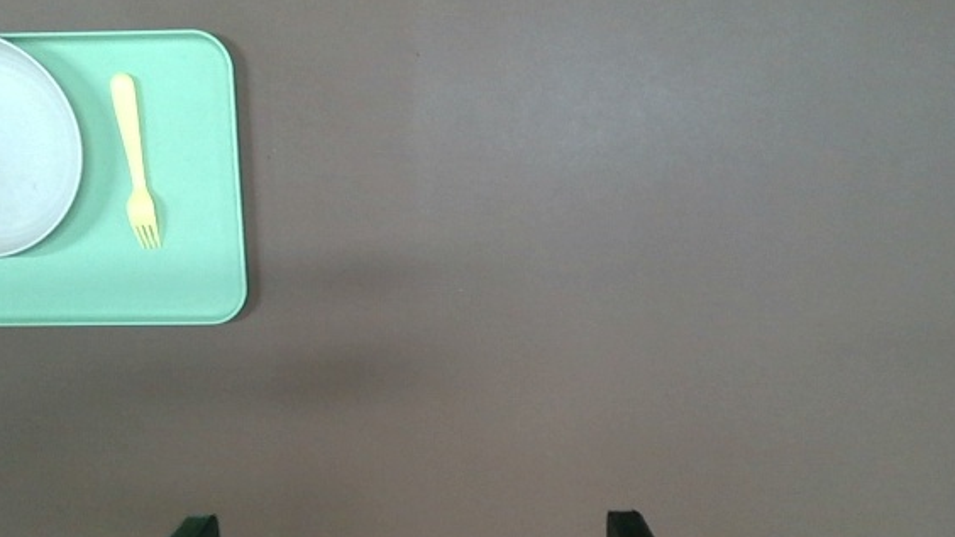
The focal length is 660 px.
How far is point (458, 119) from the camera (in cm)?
58.8
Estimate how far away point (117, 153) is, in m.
0.597
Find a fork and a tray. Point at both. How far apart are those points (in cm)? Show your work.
Fork: pixel (124, 95), depth ≈ 58.5 cm
Tray: pixel (90, 273), depth ≈ 61.4 cm
Offset across the image ≈ 16.6 cm
Depth offset = 61.4 − 58.5 = 2.9 cm
Straight-line distance = √(offset across the image² + depth offset²) = √(16.6² + 2.9²) = 16.9 cm
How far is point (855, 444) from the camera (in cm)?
62.9
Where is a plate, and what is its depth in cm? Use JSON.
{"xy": [11, 138], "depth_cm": 59.4}
